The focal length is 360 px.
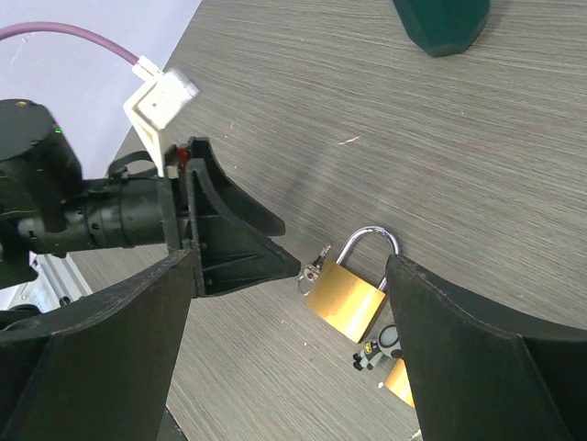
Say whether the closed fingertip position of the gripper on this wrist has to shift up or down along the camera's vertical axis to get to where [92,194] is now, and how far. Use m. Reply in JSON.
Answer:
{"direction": "up", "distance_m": 0.036}

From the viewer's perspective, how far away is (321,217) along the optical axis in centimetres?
37.7

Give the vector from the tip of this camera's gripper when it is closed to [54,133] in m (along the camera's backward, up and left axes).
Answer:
(-0.069, 0.071, 0.145)

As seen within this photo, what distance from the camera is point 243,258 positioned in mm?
267

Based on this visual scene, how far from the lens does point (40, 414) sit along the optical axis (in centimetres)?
6.4

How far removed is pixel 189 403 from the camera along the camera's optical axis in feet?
1.329

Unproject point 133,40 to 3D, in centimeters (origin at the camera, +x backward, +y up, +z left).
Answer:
(-63.7, 32.0, 28.9)

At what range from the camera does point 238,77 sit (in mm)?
511

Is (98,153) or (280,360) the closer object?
(280,360)

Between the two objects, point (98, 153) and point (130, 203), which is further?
point (98, 153)

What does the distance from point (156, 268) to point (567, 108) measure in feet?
1.068

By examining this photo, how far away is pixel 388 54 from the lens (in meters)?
0.386

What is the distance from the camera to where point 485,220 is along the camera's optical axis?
0.292m

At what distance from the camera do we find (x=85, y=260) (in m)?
0.600

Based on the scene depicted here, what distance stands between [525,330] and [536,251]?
240mm

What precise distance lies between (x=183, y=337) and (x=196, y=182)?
27.0 cm

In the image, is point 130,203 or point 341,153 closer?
point 130,203

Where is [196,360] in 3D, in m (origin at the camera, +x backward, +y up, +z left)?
(-0.415, -0.163, 0.114)

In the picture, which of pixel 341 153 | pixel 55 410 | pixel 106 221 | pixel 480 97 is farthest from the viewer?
pixel 341 153

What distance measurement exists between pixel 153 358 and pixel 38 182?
173mm

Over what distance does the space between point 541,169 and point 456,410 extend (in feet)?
0.863

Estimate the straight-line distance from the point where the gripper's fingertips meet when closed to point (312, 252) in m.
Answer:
0.224

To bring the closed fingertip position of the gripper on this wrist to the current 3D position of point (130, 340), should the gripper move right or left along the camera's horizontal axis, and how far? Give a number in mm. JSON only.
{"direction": "left", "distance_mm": 40}

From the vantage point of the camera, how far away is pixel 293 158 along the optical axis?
1.369 feet

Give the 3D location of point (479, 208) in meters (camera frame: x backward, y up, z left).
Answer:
(-0.298, 0.010, -0.154)

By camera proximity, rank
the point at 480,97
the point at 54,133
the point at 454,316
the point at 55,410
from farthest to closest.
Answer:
the point at 480,97
the point at 54,133
the point at 454,316
the point at 55,410

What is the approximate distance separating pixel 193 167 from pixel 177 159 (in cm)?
5.0
